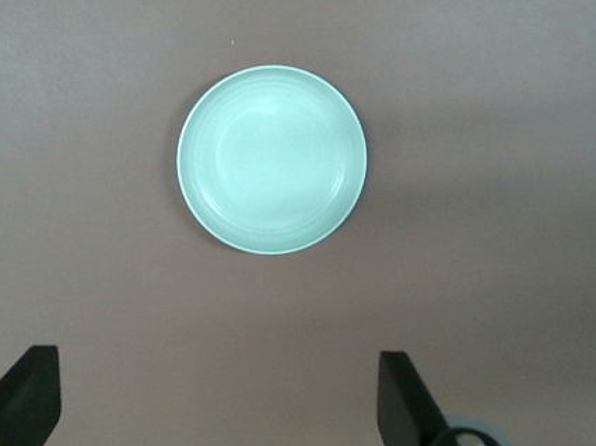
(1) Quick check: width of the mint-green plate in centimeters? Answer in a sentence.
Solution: The mint-green plate is approximately 17.8 cm in width.
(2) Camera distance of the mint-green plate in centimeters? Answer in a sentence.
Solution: From the viewpoint of this photo, the mint-green plate is 52.9 cm away.
